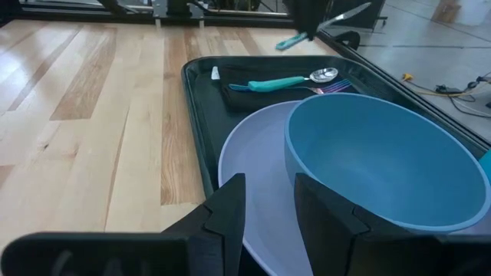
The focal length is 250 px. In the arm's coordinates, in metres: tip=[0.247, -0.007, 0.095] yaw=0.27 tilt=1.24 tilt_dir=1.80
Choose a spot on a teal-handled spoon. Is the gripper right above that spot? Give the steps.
Teal-handled spoon: at (280, 81)
Spot straight below the gripper: below the picture
Error right in the picture: about 0.059 m
Error up in the picture: about 0.310 m
Picture right, in the arm's axes = (cos(yaw), sin(yaw)) = (cos(0.27), sin(0.27)) = (0.964, 0.267)
Picture up, in the arm's axes = (-sin(yaw), cos(yaw)) = (-0.267, 0.964)
Move = error right * picture right + error up * picture up = 0.059 * (0.964, 0.267) + 0.310 * (-0.267, 0.964) = (-0.026, 0.315) m
Goal = tip + move = (0.247, -0.007) + (-0.026, 0.315) = (0.221, 0.308) m
Length of the move = sqrt((-0.026)^2 + 0.315^2) = 0.316 m
Lined up (within 0.02 m)? 0.316 >= 0.02, so no
